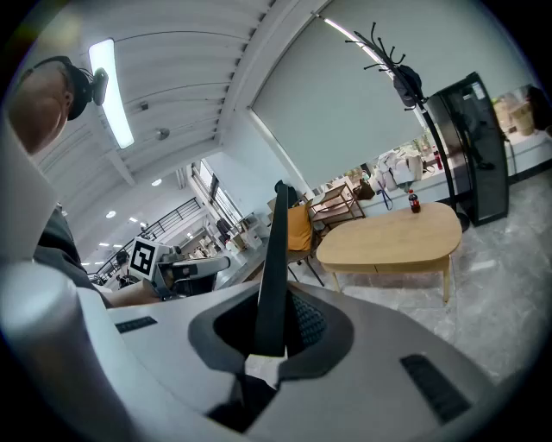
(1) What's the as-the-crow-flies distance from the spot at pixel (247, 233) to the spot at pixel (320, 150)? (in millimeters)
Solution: 2273 millimeters
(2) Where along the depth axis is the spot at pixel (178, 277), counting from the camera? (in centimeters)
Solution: 20.3 centimeters
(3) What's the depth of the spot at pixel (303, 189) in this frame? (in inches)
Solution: 80.9 inches
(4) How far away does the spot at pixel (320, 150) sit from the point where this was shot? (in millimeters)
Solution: 1655 millimeters
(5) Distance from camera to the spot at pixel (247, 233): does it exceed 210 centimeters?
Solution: yes
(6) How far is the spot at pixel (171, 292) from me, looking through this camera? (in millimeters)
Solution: 187 millimeters
